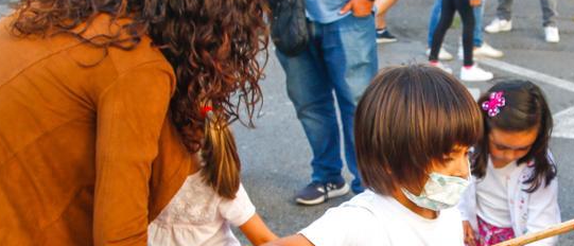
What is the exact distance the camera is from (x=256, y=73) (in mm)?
2380

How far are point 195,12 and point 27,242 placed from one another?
0.61 m

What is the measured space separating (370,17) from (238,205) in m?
2.53

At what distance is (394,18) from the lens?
9.94m

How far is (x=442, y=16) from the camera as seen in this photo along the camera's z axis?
25.1ft

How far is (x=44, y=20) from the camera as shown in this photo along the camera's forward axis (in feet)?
7.06

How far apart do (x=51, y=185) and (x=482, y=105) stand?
4.71ft

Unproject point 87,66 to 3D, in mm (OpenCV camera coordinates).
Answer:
(-398, -113, 2076)

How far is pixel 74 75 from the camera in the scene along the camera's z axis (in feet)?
6.81

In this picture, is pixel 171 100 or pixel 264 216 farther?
pixel 264 216

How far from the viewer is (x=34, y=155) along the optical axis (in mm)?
2122

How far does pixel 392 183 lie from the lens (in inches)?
86.2

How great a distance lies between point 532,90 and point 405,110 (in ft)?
3.29

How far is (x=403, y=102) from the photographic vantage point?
212cm

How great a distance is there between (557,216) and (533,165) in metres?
0.20

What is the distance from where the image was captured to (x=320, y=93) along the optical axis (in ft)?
16.8

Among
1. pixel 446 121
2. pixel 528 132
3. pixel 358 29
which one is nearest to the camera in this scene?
pixel 446 121

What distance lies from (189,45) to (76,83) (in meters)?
0.24

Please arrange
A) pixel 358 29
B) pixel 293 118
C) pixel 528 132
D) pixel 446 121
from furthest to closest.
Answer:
pixel 293 118 → pixel 358 29 → pixel 528 132 → pixel 446 121

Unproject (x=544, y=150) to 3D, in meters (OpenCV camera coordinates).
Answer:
(0.83, 0.08, 3.07)

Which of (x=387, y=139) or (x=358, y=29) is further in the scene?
(x=358, y=29)

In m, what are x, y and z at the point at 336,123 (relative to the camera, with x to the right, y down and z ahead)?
(0.26, 0.00, 5.18)

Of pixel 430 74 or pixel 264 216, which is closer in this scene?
pixel 430 74
